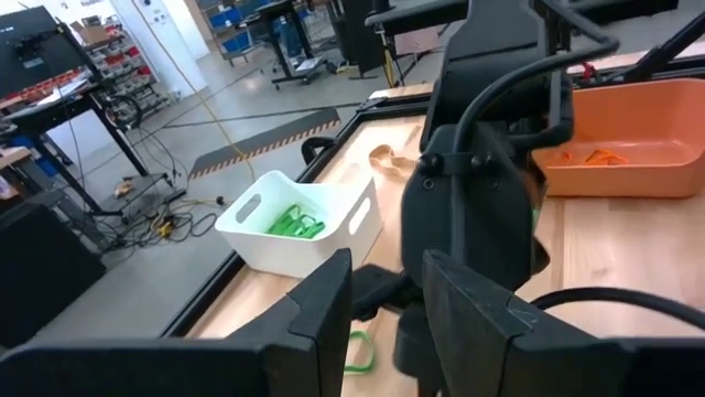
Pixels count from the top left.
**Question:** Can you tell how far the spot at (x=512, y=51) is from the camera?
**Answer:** 20.2 cm

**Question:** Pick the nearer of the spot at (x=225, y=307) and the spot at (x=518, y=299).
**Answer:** the spot at (x=518, y=299)

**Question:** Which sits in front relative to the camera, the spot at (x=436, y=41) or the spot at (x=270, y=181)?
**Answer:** the spot at (x=270, y=181)

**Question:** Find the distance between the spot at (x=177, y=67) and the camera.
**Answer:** 516.1 cm

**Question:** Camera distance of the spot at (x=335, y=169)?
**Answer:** 67.1 cm

